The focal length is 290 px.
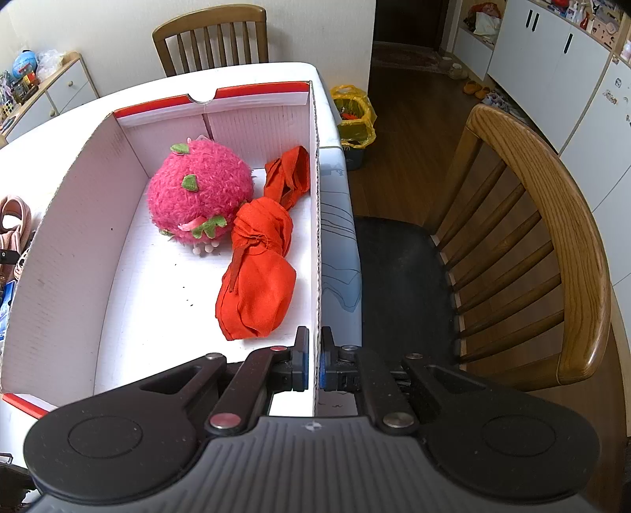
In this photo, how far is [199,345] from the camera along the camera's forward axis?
0.201m

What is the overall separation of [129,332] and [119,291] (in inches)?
1.64

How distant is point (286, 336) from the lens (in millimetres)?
207

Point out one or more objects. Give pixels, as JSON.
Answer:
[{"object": "knotted orange-red cloth", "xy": [260, 276]}, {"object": "wooden chair", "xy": [552, 236]}, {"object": "white cardboard box", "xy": [79, 236]}, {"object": "fuzzy pink strawberry plush", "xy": [196, 193]}]

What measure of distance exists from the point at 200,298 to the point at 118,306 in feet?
0.268

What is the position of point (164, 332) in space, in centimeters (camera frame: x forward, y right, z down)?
(20.4, -12.2, 4.3)

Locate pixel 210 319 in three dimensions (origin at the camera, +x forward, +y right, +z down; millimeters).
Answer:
(209, -83, 32)

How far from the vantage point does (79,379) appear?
0.525 feet

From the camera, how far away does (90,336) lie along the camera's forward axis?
18.3 centimetres

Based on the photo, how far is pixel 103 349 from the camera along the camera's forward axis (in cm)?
19.3

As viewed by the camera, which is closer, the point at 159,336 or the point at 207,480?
the point at 207,480

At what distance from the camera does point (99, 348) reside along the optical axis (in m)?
0.193

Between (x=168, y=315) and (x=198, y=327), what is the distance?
30mm

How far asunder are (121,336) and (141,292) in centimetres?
4.2

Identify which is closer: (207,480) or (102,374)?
(207,480)

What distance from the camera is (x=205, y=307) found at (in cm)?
21.3

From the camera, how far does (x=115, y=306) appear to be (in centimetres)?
20.9
